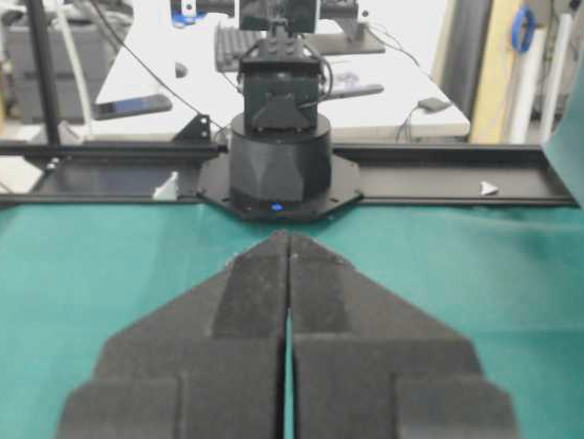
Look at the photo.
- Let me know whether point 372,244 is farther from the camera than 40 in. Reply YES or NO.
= NO
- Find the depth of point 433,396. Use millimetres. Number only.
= 80
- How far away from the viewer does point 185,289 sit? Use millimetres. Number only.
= 663
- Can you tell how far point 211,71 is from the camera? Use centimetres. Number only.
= 131.6
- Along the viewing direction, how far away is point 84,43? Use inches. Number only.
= 120.5
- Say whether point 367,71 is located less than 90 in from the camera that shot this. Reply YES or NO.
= YES
